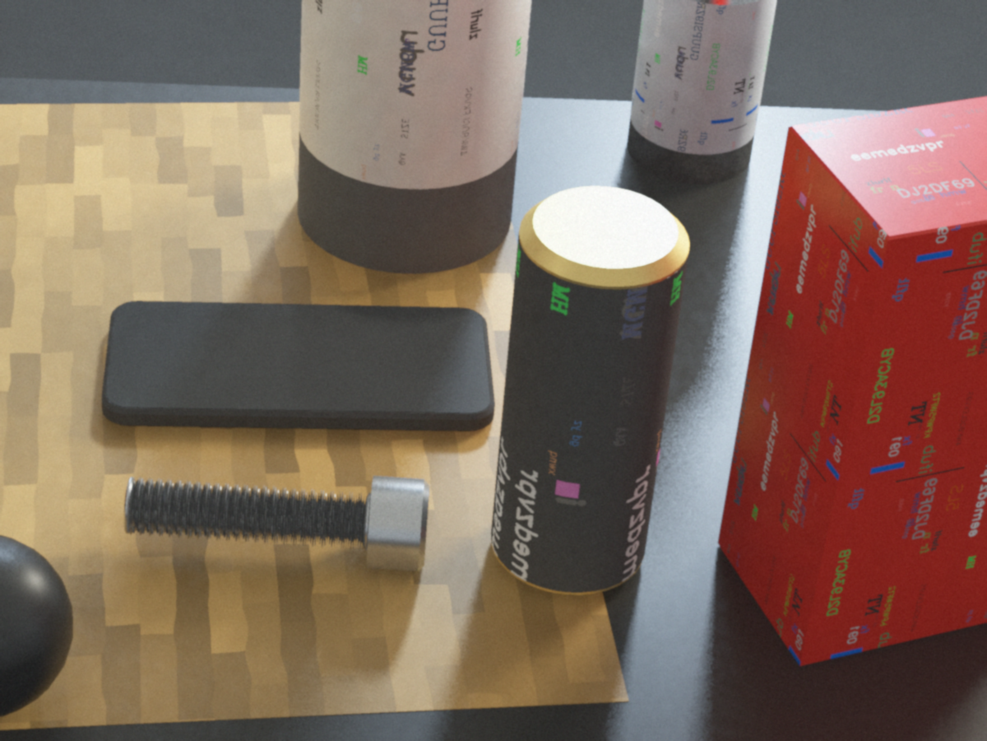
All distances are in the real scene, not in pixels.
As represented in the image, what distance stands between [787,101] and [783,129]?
1713 millimetres

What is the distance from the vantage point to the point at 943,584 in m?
0.780

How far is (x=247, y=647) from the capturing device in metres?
0.767

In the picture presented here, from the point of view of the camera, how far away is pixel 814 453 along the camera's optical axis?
742 millimetres

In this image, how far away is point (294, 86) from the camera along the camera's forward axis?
2.686 m

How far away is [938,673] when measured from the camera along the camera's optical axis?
78.1 centimetres

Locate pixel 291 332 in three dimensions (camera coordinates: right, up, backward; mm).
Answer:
(-76, 14, -890)

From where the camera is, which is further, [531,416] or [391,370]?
[391,370]

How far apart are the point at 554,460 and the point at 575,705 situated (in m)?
0.078

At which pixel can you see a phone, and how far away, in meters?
(298,366), 0.874 meters

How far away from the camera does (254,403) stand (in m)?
0.855

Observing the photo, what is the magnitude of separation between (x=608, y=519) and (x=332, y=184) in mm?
219

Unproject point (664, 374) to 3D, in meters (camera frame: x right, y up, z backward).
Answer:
(0.054, -0.001, -0.752)

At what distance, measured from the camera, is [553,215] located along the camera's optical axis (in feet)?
2.419

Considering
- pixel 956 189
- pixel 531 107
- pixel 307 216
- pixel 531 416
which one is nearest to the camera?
pixel 956 189

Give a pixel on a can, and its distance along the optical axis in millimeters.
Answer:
(586, 387), 739 millimeters

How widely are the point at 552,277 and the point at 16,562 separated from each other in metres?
0.183

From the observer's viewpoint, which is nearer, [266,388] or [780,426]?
[780,426]

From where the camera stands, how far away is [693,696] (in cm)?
76.4
